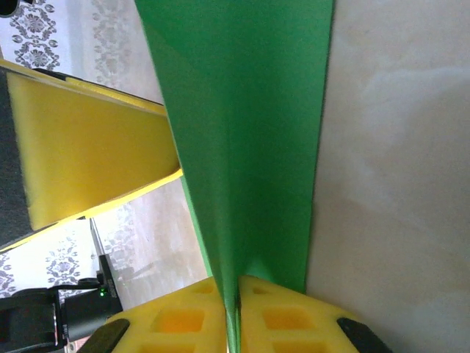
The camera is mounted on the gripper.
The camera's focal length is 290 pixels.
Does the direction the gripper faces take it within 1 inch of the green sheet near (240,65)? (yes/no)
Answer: no
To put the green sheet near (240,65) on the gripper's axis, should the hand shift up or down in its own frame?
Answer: up
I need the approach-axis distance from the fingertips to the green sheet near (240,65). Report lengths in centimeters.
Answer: 1.9 centimeters
